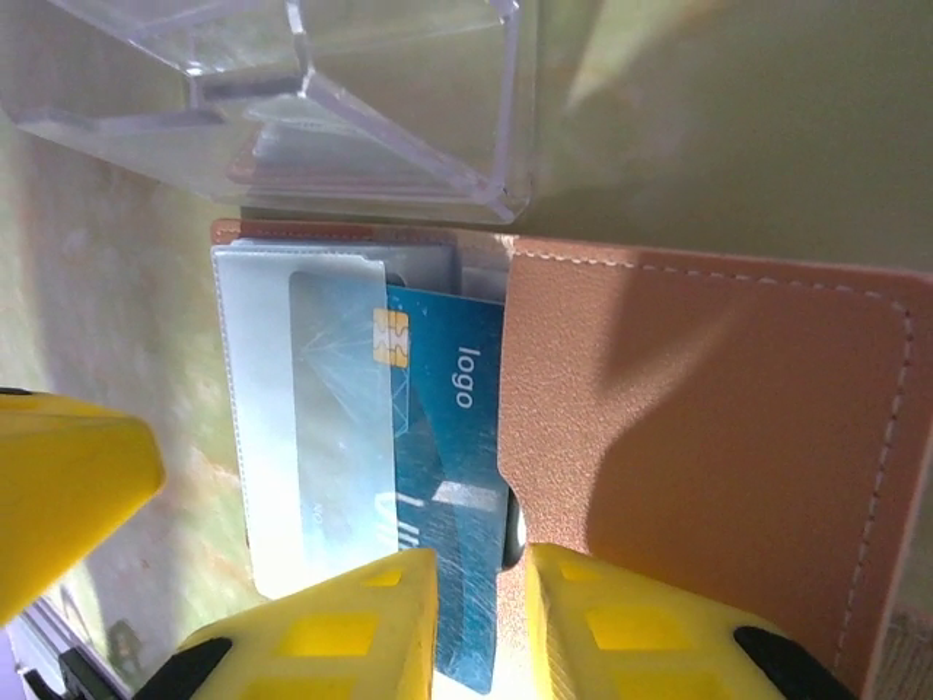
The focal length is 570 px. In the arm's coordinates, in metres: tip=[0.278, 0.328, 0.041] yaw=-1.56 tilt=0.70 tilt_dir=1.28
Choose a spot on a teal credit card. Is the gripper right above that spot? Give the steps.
Teal credit card: pixel (439, 341)
Spot straight below the gripper: (527, 536)
Offset right in the picture ≈ -0.017 m
Offset up in the picture ≈ 0.034 m
Picture right, in the arm's axes = (cos(yaw), sin(yaw)) = (cos(-1.56), sin(-1.56)) = (0.011, -1.000)
Picture up, in the arm's axes = (-sin(yaw), cos(yaw)) = (1.000, 0.011)
Move = offset right × picture right + offset up × picture up = -0.017 × (0.011, -1.000) + 0.034 × (1.000, 0.011) = (0.034, 0.017) m
Target = tip + move = (0.278, 0.328) + (0.034, 0.017) = (0.312, 0.345) m
Distance to move = √(0.034² + 0.017²) = 0.038 m
Lined up (within 0.02 m)? 0.038 ≥ 0.02, so no
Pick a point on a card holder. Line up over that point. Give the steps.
Card holder: pixel (715, 416)
Spot straight below the gripper: (527, 536)
Offset right in the picture ≈ 0.031 m
Offset up in the picture ≈ 0.030 m
Picture right, in the arm's axes = (cos(yaw), sin(yaw)) = (cos(-1.56), sin(-1.56)) = (0.011, -1.000)
Picture up, in the arm's axes = (-sin(yaw), cos(yaw)) = (1.000, 0.011)
Move = offset right × picture right + offset up × picture up = 0.031 × (0.011, -1.000) + 0.030 × (1.000, 0.011) = (0.030, -0.031) m
Target = tip + move = (0.278, 0.328) + (0.030, -0.031) = (0.308, 0.297) m
Distance to move = √(0.030² + (-0.031)²) = 0.043 m
Lined up before moving (within 0.02 m)? 0.043 ≥ 0.02, so no
